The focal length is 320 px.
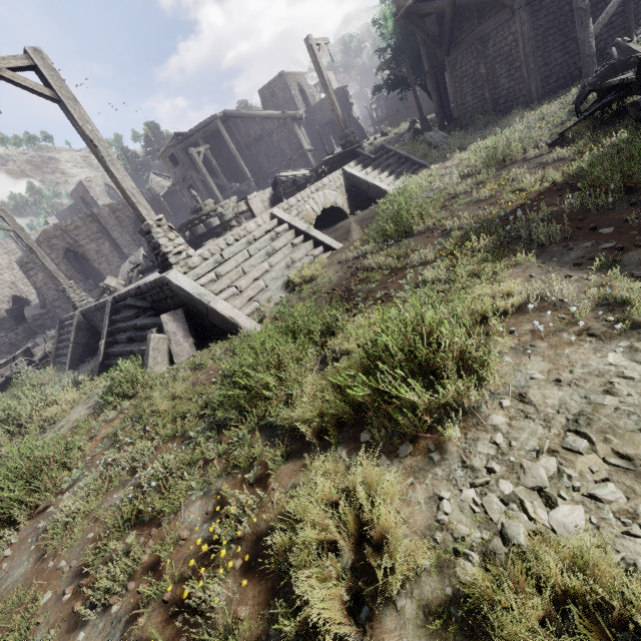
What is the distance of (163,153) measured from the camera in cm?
2903

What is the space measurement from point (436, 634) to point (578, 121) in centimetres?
949

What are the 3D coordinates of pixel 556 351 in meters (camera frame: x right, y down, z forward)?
(1.90, 0.25, 2.58)

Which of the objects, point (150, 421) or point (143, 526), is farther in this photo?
point (150, 421)

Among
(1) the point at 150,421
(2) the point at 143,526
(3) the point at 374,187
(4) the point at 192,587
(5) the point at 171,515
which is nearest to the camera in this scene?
(4) the point at 192,587

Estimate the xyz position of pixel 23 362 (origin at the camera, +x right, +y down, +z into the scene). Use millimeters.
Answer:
(-13710, 1919, 14797)

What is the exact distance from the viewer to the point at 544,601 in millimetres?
1339

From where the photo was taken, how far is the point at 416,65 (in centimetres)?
2648

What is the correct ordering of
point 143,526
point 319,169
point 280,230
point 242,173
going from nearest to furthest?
point 143,526 → point 280,230 → point 319,169 → point 242,173

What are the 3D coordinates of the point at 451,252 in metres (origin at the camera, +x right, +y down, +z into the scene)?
(2.05, -1.06, 5.04)

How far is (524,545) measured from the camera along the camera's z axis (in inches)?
63.1

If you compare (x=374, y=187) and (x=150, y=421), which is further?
(x=374, y=187)

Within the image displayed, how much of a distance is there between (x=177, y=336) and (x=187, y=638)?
5.54 meters

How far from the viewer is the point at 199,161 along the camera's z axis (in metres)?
19.6

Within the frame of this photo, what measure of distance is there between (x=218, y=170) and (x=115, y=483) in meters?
30.0

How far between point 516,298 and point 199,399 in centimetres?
417

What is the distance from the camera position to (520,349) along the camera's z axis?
277 centimetres

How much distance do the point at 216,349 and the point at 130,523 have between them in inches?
132

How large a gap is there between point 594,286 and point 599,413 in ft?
5.05

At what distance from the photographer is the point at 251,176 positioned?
30.6 metres

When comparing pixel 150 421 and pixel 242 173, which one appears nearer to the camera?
pixel 150 421

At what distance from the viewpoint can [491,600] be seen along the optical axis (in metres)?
1.37

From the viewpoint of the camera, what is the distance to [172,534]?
110 inches
